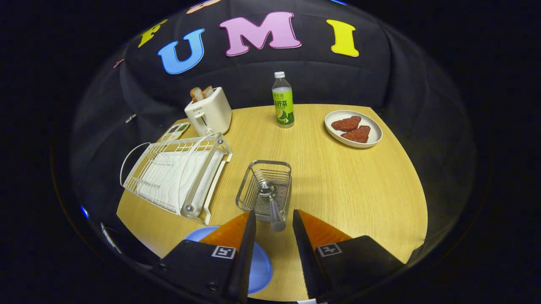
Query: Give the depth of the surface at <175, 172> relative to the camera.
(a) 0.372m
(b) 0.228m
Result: (a)
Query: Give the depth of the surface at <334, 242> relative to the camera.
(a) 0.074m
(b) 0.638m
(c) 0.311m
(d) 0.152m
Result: (a)
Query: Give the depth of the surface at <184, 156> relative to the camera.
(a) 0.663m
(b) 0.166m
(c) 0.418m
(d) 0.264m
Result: (c)
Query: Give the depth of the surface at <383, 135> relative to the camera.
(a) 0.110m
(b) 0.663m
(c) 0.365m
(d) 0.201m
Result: (c)
